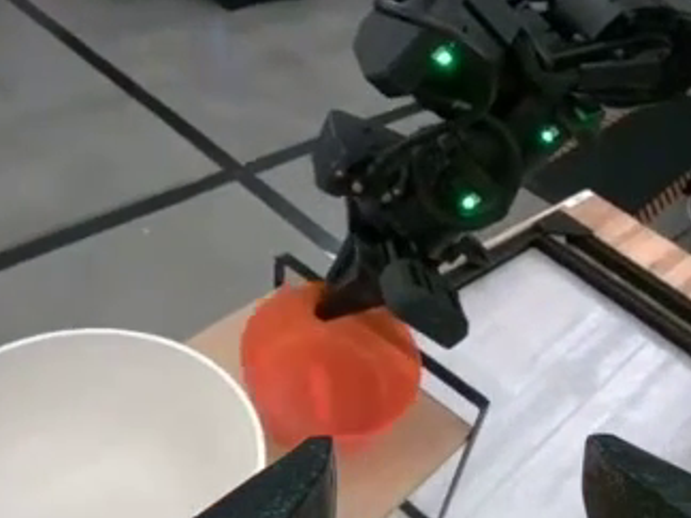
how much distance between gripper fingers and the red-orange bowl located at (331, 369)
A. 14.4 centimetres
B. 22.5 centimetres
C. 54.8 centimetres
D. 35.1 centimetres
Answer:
D
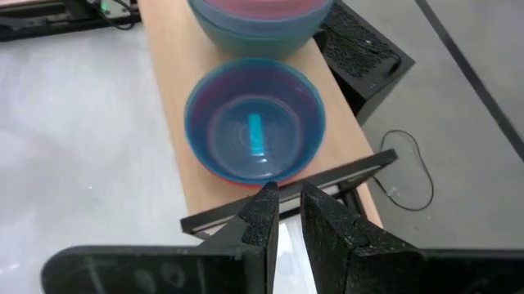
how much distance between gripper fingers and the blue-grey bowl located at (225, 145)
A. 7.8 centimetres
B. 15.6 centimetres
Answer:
B
